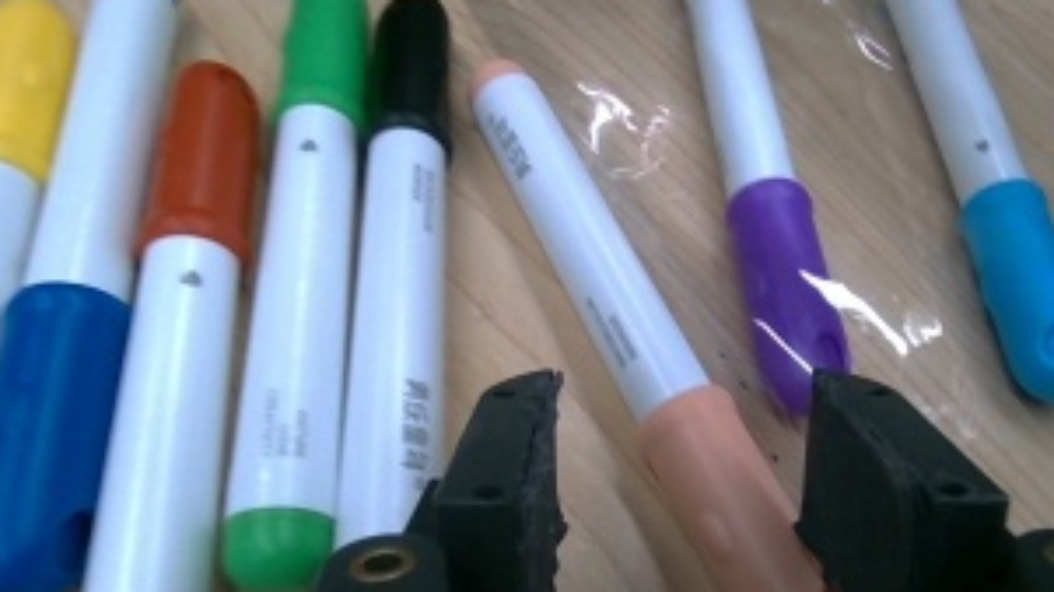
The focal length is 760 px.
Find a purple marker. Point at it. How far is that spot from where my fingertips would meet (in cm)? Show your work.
Where the fingertips would meet: at (678, 423), depth ~ 11.2 cm
Purple marker: at (772, 225), depth ~ 14.3 cm
Ahead = object depth - fingertip depth = 14.3 - 11.2 = 3.1 cm
Right of the fingertips ~ 2.0 cm
Down from the fingertips ~ -3.5 cm
Straight-line distance = sqrt(ahead**2 + right**2 + down**2) = sqrt(3.1**2 + 2.0**2 + (-3.5)**2) = 5.1 cm
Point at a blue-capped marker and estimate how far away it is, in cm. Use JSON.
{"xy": [22, 520], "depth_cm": 9.9}
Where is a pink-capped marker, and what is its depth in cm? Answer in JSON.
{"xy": [698, 450], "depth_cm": 12.0}
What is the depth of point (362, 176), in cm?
14.3
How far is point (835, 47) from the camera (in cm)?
20.0
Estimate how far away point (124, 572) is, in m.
0.098
